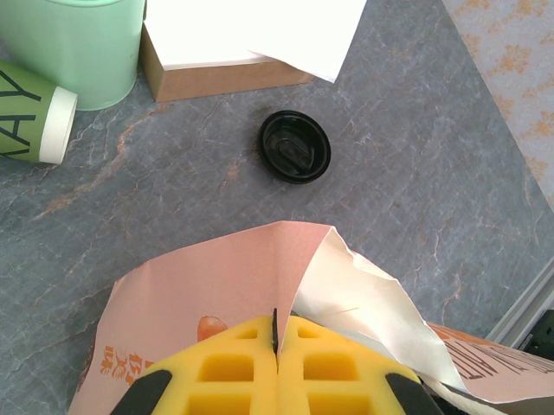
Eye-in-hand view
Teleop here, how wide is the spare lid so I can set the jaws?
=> 8.9 centimeters
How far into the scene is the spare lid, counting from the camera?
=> 41.1 centimeters
